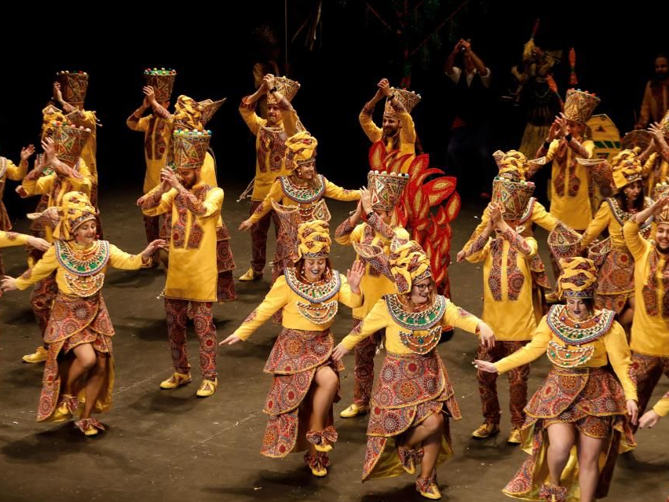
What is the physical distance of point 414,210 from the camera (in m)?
14.2

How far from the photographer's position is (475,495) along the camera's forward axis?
1161 centimetres

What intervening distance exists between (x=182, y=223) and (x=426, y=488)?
3033mm

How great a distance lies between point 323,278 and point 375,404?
0.83 meters

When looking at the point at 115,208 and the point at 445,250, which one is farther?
the point at 115,208

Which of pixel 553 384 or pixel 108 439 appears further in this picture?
pixel 108 439

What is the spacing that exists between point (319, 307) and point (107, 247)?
1.63m

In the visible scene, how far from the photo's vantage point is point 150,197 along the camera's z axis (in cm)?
1405

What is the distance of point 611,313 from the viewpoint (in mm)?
10625

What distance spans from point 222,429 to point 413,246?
8.20 feet

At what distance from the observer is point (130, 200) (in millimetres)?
21947

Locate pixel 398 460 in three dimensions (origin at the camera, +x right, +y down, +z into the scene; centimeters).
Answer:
(32, 104, 1158)

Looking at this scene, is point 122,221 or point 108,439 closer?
point 108,439

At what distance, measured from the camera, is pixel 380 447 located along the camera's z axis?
11342 millimetres

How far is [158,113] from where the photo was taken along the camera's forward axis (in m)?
17.6

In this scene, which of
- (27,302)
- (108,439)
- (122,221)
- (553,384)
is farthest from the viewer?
(122,221)

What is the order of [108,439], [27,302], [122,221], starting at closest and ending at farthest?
[108,439]
[27,302]
[122,221]

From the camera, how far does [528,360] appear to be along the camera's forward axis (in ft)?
36.0

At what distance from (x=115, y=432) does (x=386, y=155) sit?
9.85 ft

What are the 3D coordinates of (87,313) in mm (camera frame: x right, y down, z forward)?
(-1351, 344, 12707)

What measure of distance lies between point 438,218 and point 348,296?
101 inches

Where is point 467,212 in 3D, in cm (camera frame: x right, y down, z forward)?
(121, -35, 2114)

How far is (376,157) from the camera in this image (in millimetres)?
15013
